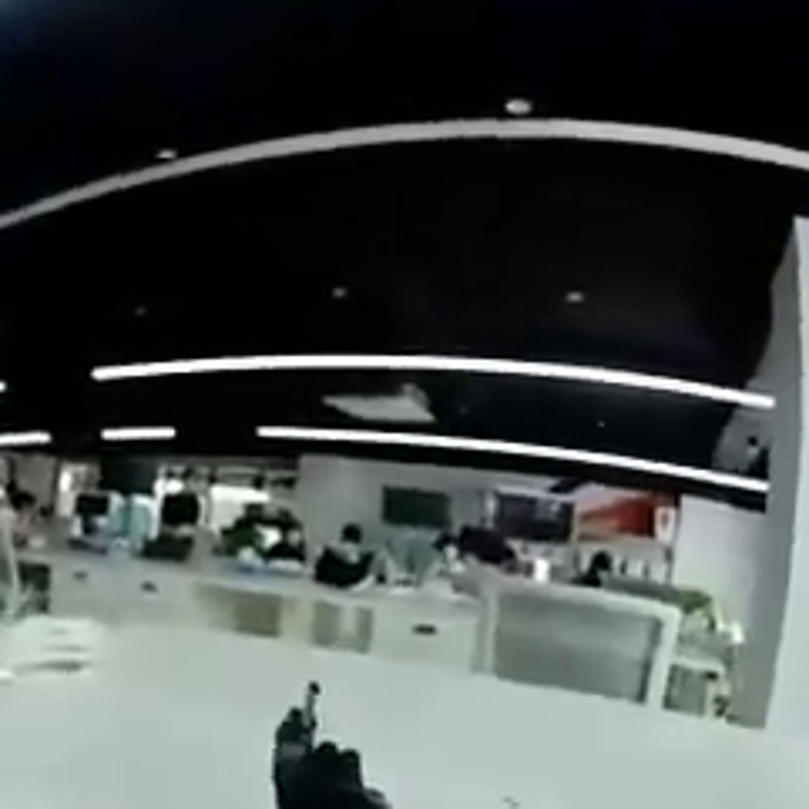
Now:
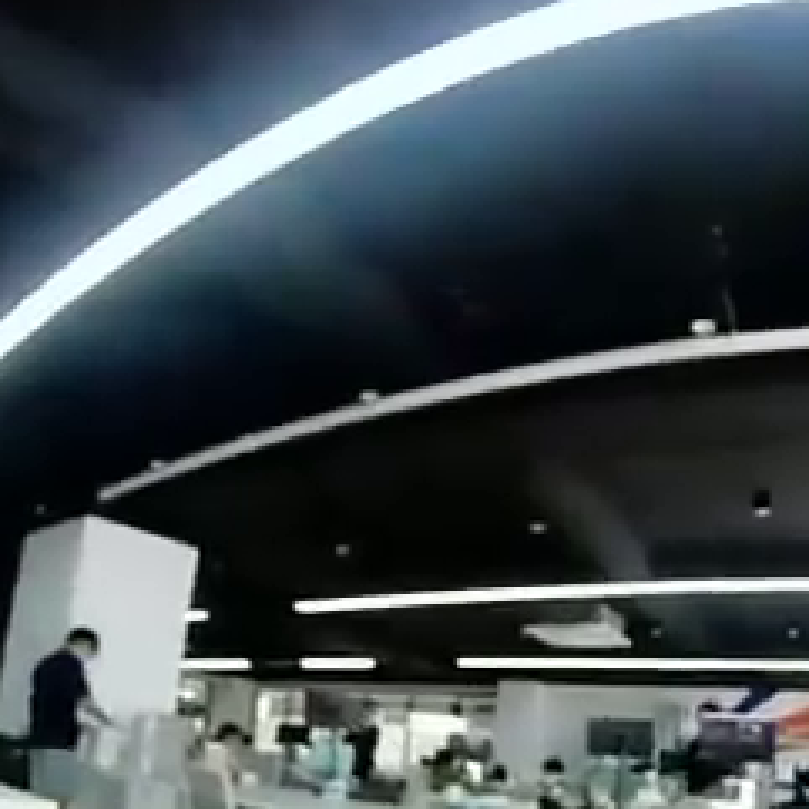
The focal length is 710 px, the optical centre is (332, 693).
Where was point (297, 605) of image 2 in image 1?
[93, 372]
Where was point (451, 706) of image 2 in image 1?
[253, 479]
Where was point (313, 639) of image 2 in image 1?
[112, 409]
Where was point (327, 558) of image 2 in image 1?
[124, 323]
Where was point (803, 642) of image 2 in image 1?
[612, 437]
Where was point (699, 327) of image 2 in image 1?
[515, 107]
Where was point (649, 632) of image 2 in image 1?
[454, 411]
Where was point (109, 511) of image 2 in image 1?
out of view
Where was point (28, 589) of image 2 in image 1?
out of view
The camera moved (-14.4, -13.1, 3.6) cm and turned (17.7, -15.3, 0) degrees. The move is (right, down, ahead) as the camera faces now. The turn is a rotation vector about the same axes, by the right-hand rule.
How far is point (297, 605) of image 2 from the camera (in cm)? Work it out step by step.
Match in image 1: (93, 372)
Lens distortion: too large to triangulate
Depth by eye ≈ 519.4 cm
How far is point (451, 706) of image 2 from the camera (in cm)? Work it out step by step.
Match in image 1: (253, 479)
Lens distortion: too large to triangulate
Depth by eye ≈ 475.8 cm
